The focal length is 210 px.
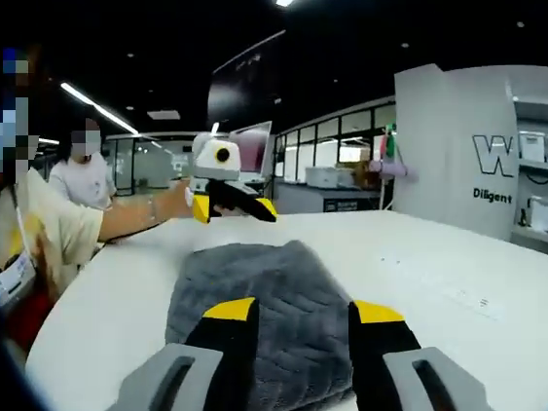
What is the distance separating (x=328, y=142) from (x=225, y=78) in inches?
176.34

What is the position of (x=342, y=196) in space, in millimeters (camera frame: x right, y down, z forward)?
(786, -109, 2294)

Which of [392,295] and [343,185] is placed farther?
[343,185]

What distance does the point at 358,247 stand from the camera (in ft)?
1.453

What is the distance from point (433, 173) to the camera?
1934 mm

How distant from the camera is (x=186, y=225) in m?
0.588

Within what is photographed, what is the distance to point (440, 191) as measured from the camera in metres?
1.874

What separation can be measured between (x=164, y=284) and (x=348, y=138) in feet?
15.425

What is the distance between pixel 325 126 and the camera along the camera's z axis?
499.2 centimetres

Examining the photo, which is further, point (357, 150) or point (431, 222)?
point (357, 150)

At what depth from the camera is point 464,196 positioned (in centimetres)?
160.1

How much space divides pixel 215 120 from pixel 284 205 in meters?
2.106

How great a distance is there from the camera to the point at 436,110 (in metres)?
1.771

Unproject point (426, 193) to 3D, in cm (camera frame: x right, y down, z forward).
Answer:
(186.5, -16.1, 202.8)

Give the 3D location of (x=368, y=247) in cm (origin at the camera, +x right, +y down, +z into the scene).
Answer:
(22.1, 10.1, 44.4)

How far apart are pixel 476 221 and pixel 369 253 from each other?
2.298 metres

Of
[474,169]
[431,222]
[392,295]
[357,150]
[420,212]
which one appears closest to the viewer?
[392,295]

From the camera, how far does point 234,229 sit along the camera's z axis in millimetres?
575

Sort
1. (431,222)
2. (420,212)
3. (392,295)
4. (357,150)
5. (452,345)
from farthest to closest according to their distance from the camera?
(357,150), (420,212), (431,222), (392,295), (452,345)

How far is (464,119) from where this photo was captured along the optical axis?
146.7cm

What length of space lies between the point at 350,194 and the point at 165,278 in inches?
91.45

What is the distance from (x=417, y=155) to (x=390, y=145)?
0.422 metres

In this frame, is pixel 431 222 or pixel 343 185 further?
pixel 343 185
